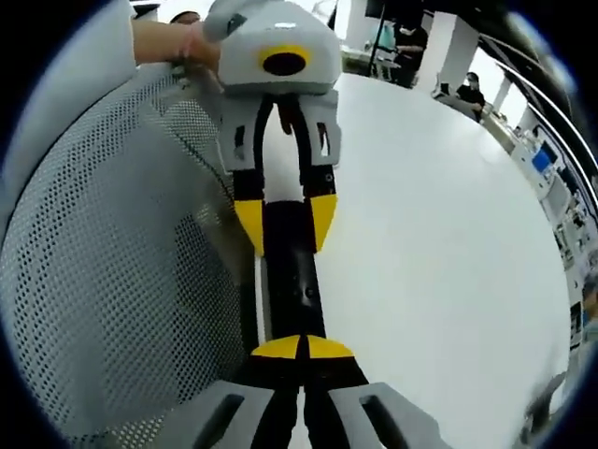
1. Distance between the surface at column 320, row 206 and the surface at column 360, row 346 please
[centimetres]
approx 11.5cm
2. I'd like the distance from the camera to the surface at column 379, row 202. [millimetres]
It's roughly 207mm from the lens.
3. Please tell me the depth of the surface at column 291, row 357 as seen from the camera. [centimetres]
It's roughly 7.8cm from the lens.
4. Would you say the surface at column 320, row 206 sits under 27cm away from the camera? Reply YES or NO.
YES.
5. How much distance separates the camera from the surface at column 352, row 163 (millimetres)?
About 236mm from the camera.
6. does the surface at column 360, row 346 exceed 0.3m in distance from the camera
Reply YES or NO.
NO.
